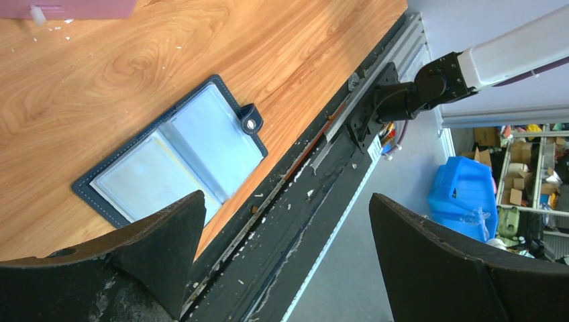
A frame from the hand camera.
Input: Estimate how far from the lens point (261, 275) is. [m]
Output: Around 0.338 metres.
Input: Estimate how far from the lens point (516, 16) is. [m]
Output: Around 0.573 metres.
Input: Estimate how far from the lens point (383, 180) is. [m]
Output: Around 0.548 metres.
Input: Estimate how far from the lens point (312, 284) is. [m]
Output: Around 0.404 metres.
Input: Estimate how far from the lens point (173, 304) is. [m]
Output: Around 0.107 metres.
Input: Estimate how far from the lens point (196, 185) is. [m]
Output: Around 0.266 metres.
